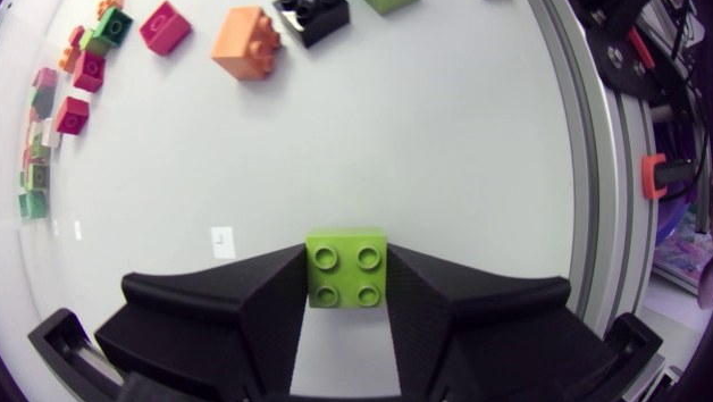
Find the depth of the surface at (375, 170).
127 millimeters.

Which is at less depth: the surface at (534, 98) or the lime brick at pixel (346, 257)?
The lime brick at pixel (346, 257).

how far away is the surface at (363, 17) from the camera in this shot
122 millimeters.

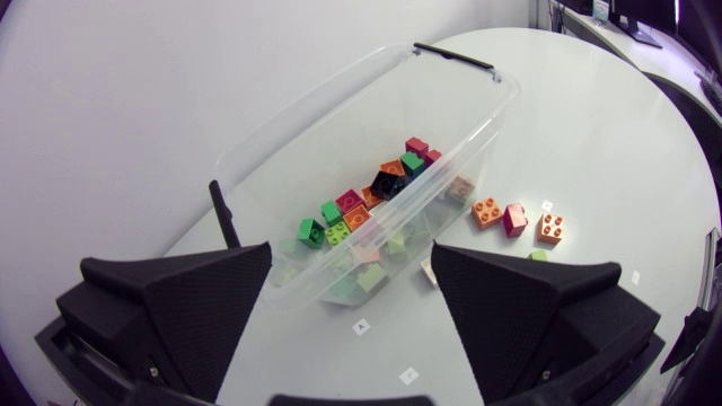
Find the depth of the container at pixel (327, 118).
298 millimeters.

Which is at less depth: the surface at (188, 335) or the surface at (296, 333)?
The surface at (188, 335).

how far away is the surface at (276, 132) from the camera in this shot
273 millimeters.

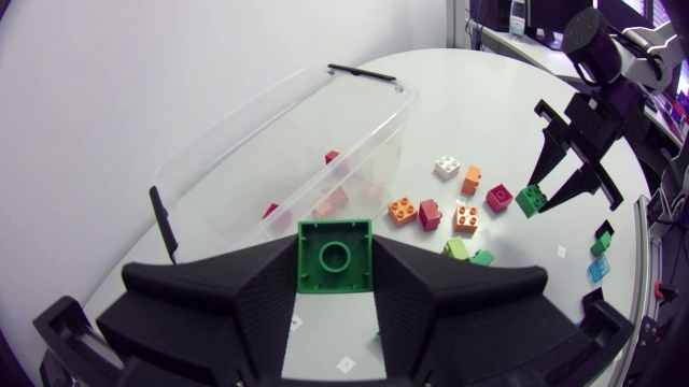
Find the depth of the green brick at pixel (335, 256).
101 millimeters.

Which is at less depth: the surface at (155, 140) or the surface at (495, 252)?
The surface at (495, 252).

how far away is the surface at (194, 233) from the camera in this shot
240 millimeters.

